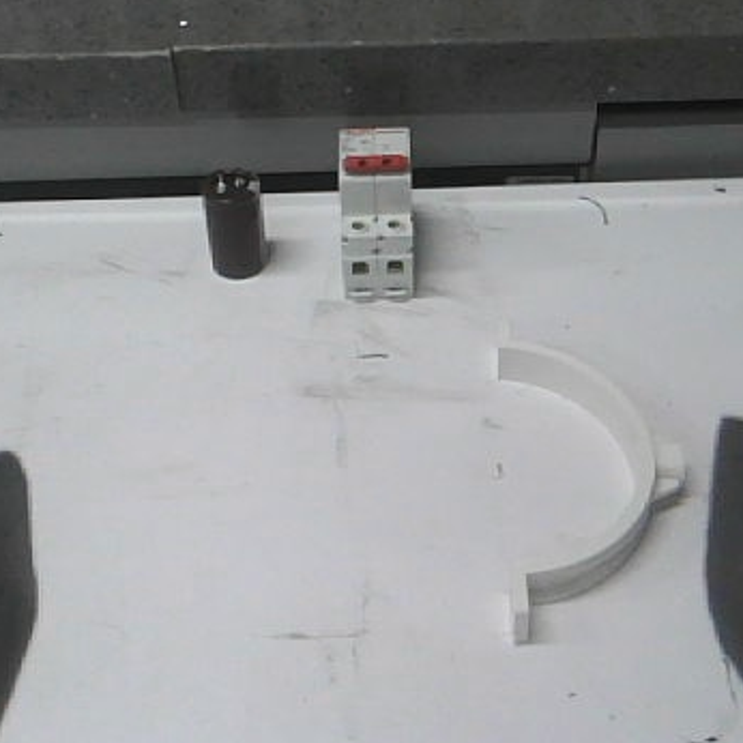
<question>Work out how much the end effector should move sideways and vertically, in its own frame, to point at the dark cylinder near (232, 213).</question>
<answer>Left by 6.7 cm and down by 10.0 cm.</answer>
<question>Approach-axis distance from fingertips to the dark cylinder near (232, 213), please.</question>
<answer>39.2 cm.</answer>
